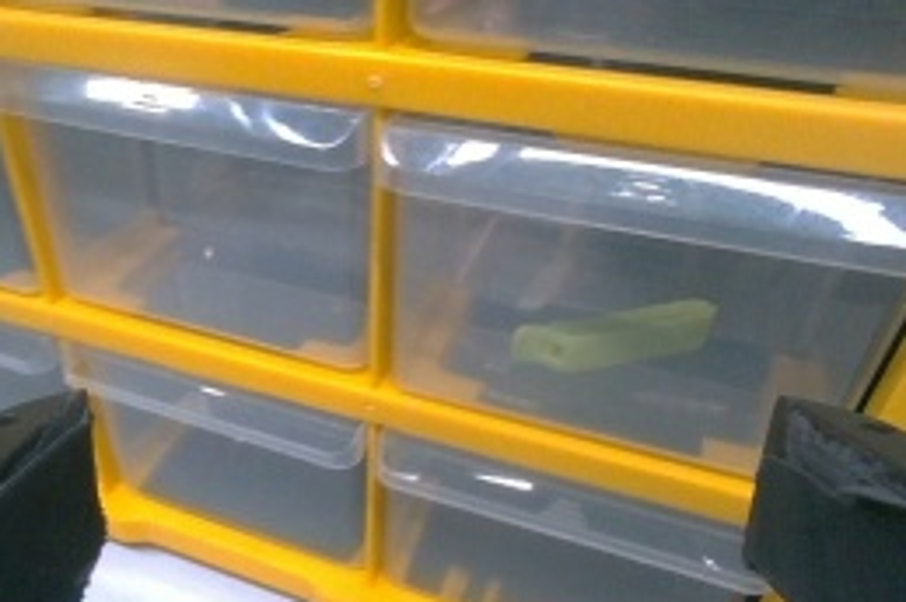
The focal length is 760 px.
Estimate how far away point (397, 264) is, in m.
0.199
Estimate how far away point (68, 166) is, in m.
0.229
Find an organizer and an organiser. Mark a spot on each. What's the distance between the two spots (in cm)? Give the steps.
Organizer: at (435, 257), depth: about 19.3 cm
Organiser: at (641, 292), depth: about 17.5 cm
Offset across the image: about 4.7 cm
Depth offset = 19.3 - 17.5 = 1.8 cm
Total distance = sqrt(offset across the image^2 + depth offset^2) = sqrt(4.7^2 + 1.8^2) = 5.0 cm
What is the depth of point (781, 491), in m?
0.085
